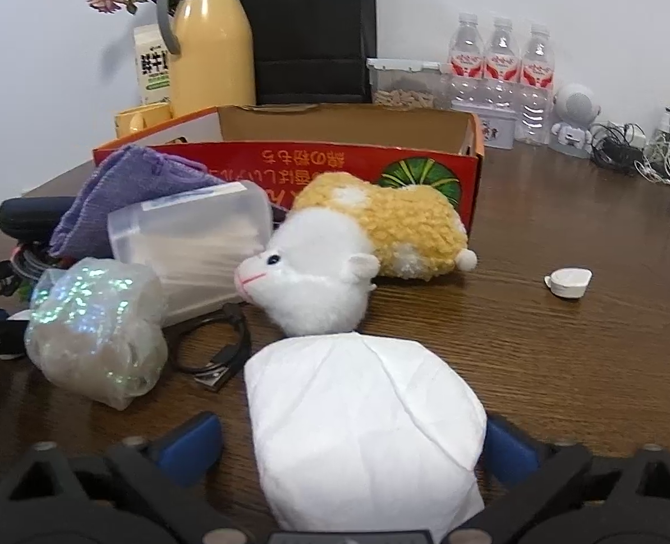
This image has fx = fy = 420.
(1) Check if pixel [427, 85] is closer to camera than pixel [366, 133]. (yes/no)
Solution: No.
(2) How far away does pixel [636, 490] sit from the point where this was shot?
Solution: Maybe 57 millimetres.
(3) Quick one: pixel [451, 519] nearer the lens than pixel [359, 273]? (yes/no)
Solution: Yes.
